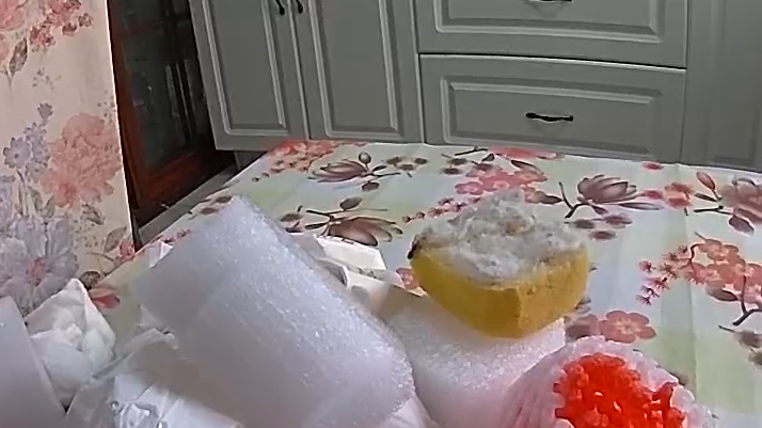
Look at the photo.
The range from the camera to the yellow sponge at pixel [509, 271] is 24 cm.
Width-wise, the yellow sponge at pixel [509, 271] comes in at 7 cm.
